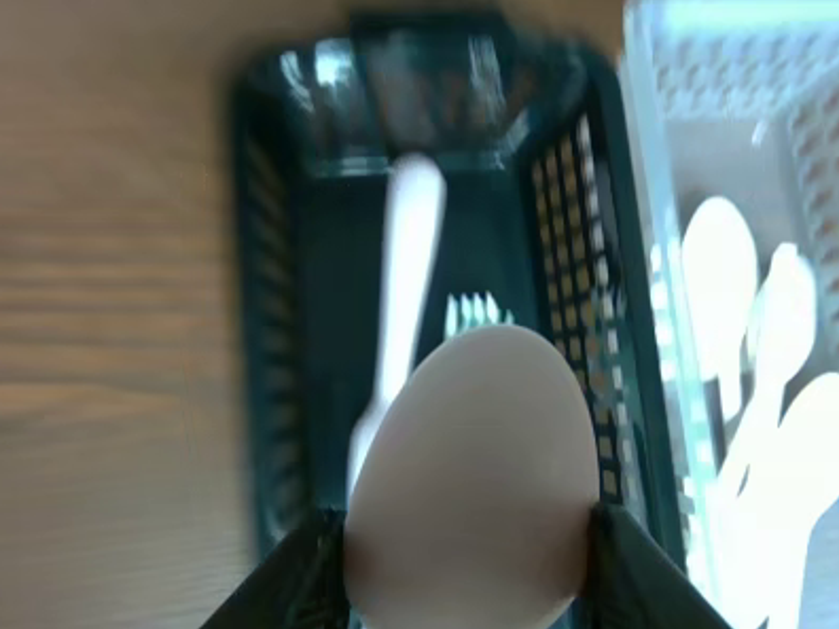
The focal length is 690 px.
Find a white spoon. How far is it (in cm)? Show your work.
Pixel: (477, 488)
Edges: (350, 504), (592, 504)
Size in the image = 592 - 350 = 242 px
Real size ~ 3.1 cm
Distance from the camera = focal length * real size / size in the image = 690 * 3.1 / 242 = 8.8 cm
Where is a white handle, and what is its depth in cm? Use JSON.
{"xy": [416, 195], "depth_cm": 28.8}
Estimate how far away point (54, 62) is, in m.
0.280
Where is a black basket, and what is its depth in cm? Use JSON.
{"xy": [482, 96], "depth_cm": 25.7}
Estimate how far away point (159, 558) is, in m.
0.264
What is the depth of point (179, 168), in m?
0.283
